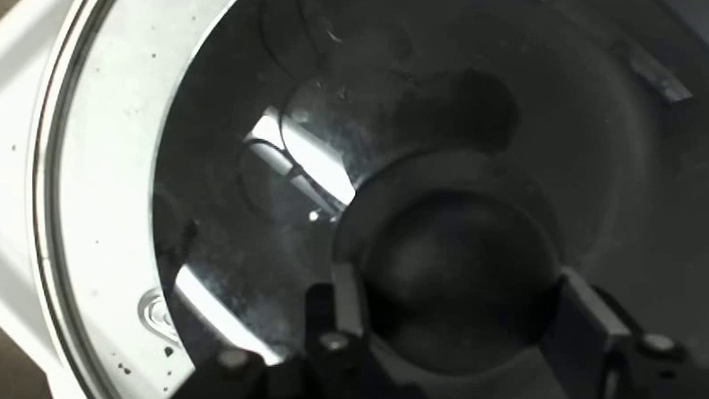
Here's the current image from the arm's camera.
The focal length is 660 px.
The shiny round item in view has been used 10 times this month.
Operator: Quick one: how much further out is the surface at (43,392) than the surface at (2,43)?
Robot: 87.6 centimeters
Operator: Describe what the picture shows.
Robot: A gripper's jaws sit on either side of a dark, round, knob-like object above a glossy dark circular surface with bright reflections and a pale rim.
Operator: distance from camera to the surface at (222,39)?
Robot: 20.3 centimeters
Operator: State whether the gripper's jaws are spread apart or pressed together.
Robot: The gripper's jaws are spread apart.
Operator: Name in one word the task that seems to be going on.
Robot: Grasping
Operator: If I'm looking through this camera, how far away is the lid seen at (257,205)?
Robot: 20.9 centimeters
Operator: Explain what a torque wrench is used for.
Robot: A torque wrench is used to tighten a bolt or nut to a specific torque.
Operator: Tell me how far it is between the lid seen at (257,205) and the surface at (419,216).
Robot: 7.0 centimeters
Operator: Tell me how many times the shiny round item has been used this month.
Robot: It has been used 10 times this month.
